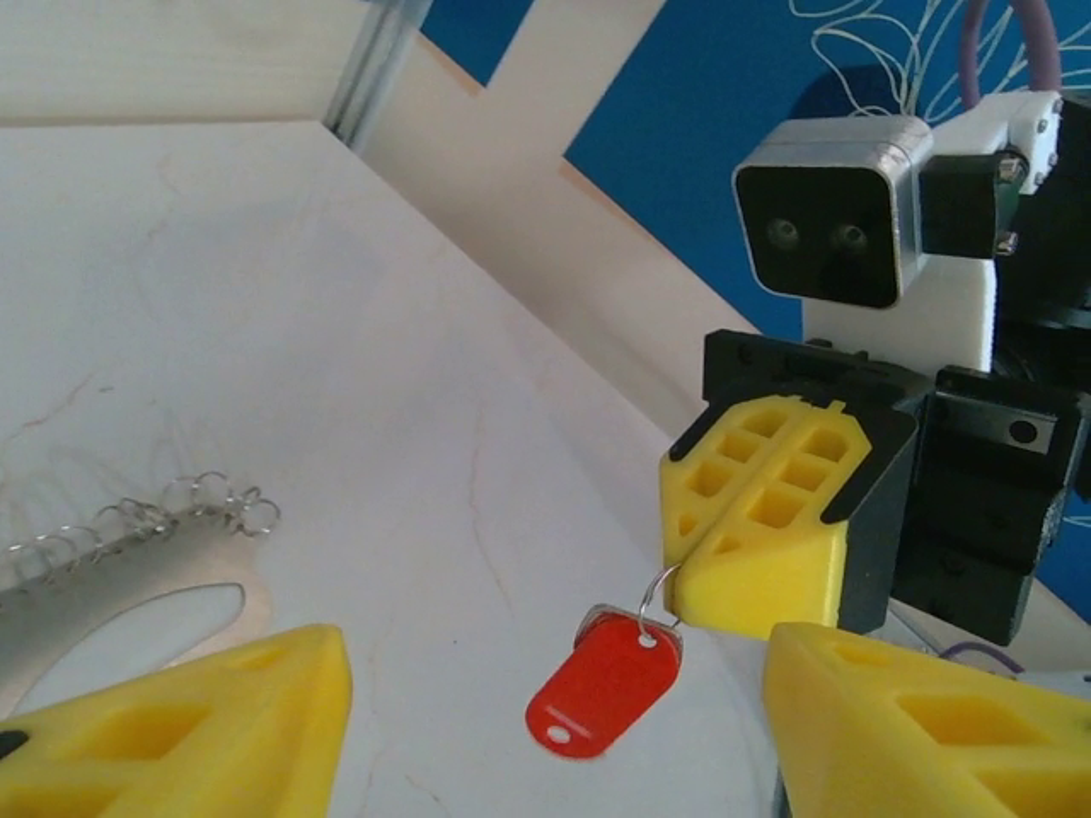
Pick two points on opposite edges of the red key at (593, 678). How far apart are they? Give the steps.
True size ≈ 2.1 cm
Edges: (566, 660), (643, 711)
Size in pixels = sqrt((643 - 566)^2 + (711 - 660)^2) = 92 px
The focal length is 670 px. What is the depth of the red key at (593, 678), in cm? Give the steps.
Depth = focal length * true size / size in pixels = 670 * 2.1 / 92 = 15.3 cm
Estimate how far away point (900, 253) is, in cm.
16.0
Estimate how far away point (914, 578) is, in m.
0.19
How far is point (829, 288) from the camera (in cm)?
17.9
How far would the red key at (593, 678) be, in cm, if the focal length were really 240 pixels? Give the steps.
Depth = focal length * true size / size in pixels = 240 * 2.1 / 92 = 5.5 cm
